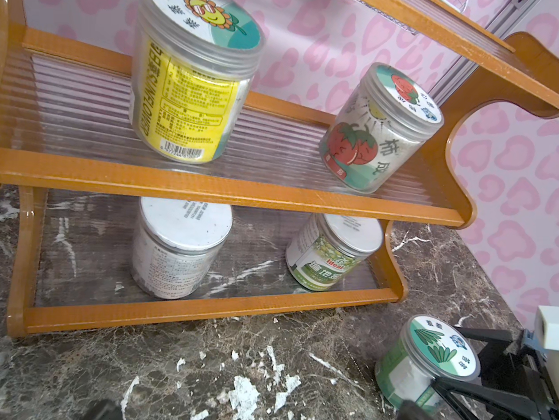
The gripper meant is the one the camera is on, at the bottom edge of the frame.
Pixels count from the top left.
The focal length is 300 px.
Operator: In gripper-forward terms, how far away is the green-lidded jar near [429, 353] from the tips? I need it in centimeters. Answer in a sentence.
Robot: The green-lidded jar near [429, 353] lies ahead of the gripper tips, along the gripper axis, by 18.7 centimeters.
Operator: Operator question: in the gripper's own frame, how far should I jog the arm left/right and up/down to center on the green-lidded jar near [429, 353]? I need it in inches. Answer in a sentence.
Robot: Aligning the claw with the green-lidded jar near [429, 353] in the end effector's frame takes 7.8 inches to the right and 6.5 inches down.
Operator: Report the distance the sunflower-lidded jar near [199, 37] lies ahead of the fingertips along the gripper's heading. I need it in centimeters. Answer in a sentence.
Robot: The axial distance from the jaws to the sunflower-lidded jar near [199, 37] is 14.1 centimeters.
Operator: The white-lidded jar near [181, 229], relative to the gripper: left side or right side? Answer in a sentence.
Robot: The lateral correction needed for the white-lidded jar near [181, 229] is to the left.
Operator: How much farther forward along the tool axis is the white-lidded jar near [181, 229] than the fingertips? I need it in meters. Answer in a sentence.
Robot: The fingertips would come level with the white-lidded jar near [181, 229] after a forward move of 0.167 meters.
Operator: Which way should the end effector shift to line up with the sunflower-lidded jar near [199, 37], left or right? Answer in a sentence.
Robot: With respect to the fingers, the sunflower-lidded jar near [199, 37] is located on the left.
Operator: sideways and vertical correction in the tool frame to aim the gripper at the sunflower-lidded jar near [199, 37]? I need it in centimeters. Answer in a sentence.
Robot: The in-plane displacement from the gripper axis to the sunflower-lidded jar near [199, 37] amounts to 3.3 centimeters to the left and 11.1 centimeters up.
